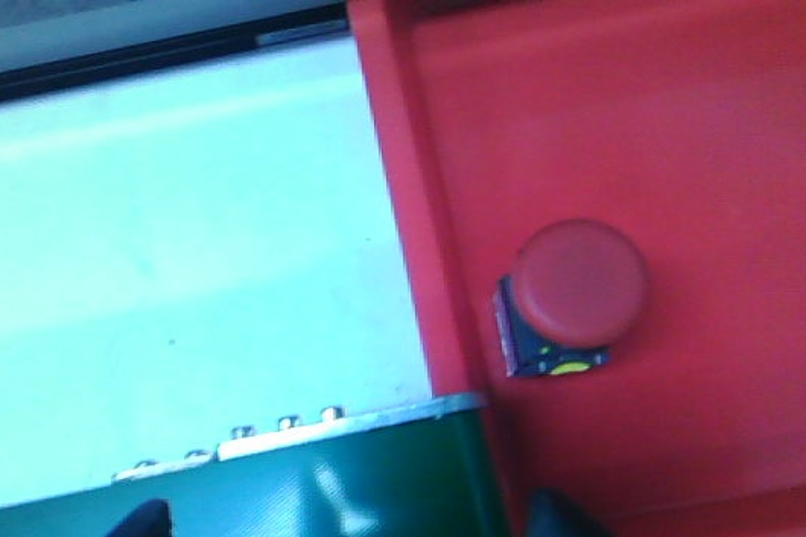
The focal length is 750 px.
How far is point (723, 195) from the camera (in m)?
0.293
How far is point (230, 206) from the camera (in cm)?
30.8
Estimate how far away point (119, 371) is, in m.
0.298
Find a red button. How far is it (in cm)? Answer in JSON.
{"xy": [578, 273], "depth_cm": 21.3}
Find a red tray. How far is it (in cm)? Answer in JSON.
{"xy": [669, 120], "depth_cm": 30.0}
